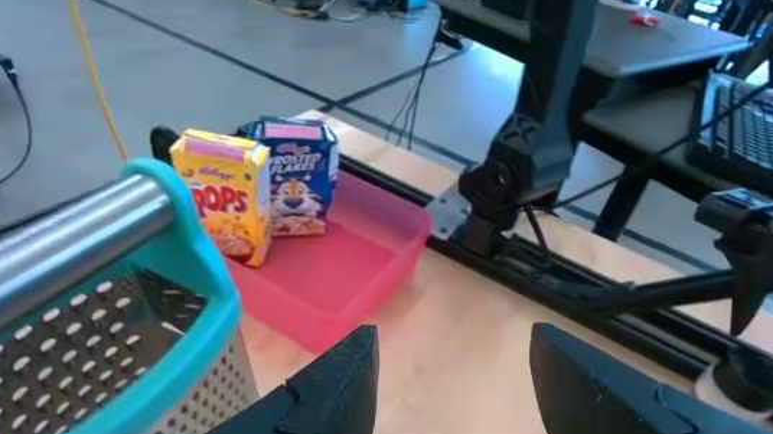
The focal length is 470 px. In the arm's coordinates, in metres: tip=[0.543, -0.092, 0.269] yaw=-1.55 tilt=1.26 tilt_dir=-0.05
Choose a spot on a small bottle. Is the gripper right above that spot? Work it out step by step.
Small bottle: pixel (744, 384)
Going straight down, the gripper lands: below the image
Gap right in the image: about 0.266 m
Gap up in the image: about 0.132 m
Image right, in the arm's axes = (cos(yaw), sin(yaw)) = (cos(-1.55), sin(-1.55)) = (0.021, -1.000)
Image up, in the arm's axes = (-sin(yaw), cos(yaw)) = (1.000, 0.021)
Move = gap right * image right + gap up * image up = 0.266 * (0.021, -1.000) + 0.132 * (1.000, 0.021) = (0.138, -0.263) m
New position = tip + move = (0.543, -0.092) + (0.138, -0.263) = (0.681, -0.355) m
Distance to move = sqrt(0.138^2 + (-0.263)^2) = 0.297 m
Lined up (within 0.02 m)? 0.297 >= 0.02, so no
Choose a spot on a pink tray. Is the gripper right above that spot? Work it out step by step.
Pink tray: pixel (328, 276)
Going straight down, the gripper lands: below the image
Gap right in the image: about -0.044 m
Gap up in the image: about 0.303 m
Image right, in the arm's axes = (cos(yaw), sin(yaw)) = (cos(-1.55), sin(-1.55)) = (0.021, -1.000)
Image up, in the arm's axes = (-sin(yaw), cos(yaw)) = (1.000, 0.021)
Move = gap right * image right + gap up * image up = -0.044 * (0.021, -1.000) + 0.303 * (1.000, 0.021) = (0.302, 0.050) m
New position = tip + move = (0.543, -0.092) + (0.302, 0.050) = (0.845, -0.042) m
Distance to move = sqrt(0.302^2 + 0.050^2) = 0.306 m
Lined up (within 0.02 m)? 0.306 >= 0.02, so no
